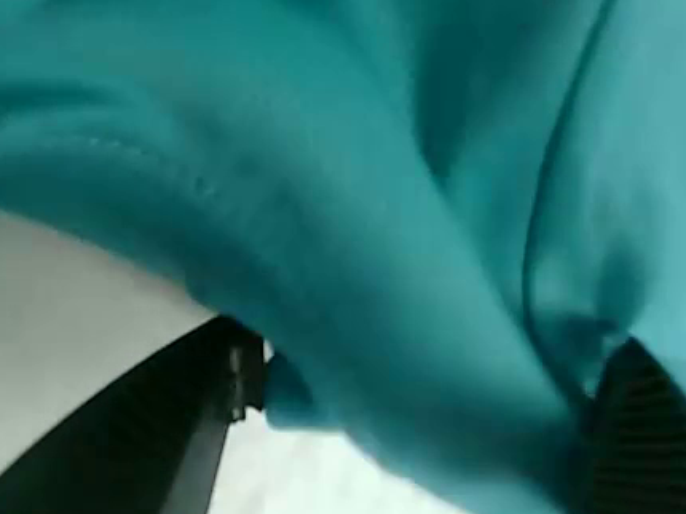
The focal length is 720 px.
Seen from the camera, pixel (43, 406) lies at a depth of 12.6 centimeters.
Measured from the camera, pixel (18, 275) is 11.9 centimeters away.
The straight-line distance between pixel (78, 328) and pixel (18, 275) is 1.3 centimeters.
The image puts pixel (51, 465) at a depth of 9.1 centimeters.
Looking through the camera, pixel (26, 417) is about 12.7 centimeters away.
